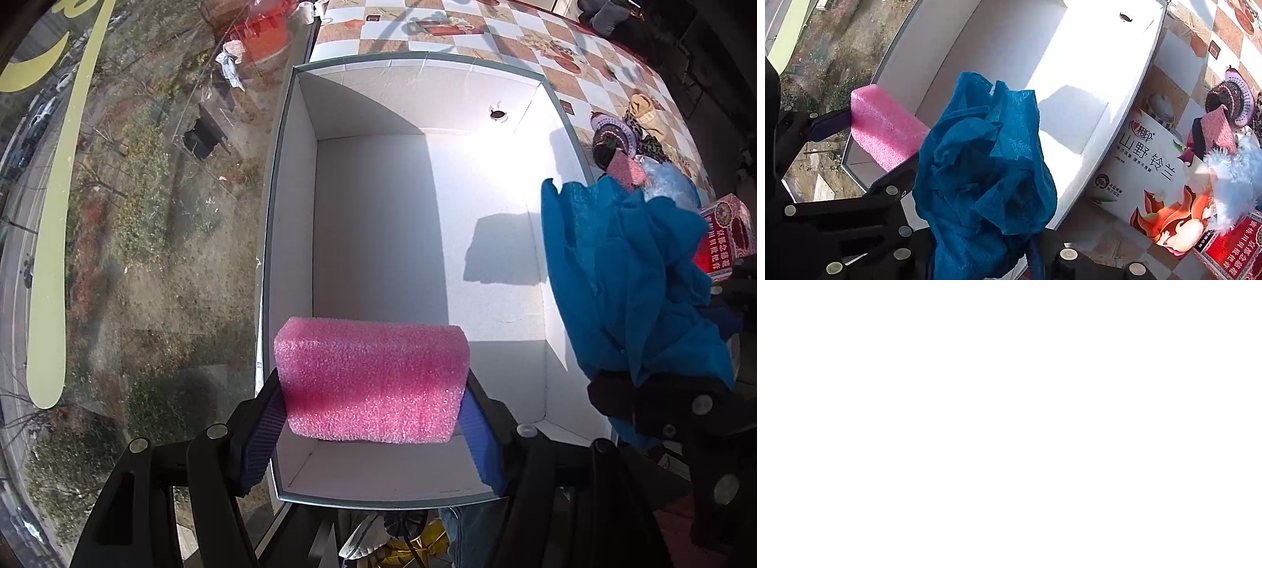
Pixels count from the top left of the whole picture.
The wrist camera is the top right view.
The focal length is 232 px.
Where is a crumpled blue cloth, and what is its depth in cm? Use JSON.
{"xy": [984, 180], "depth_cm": 8.7}
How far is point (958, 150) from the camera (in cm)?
8.7
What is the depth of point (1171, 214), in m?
0.154
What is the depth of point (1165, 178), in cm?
15.5
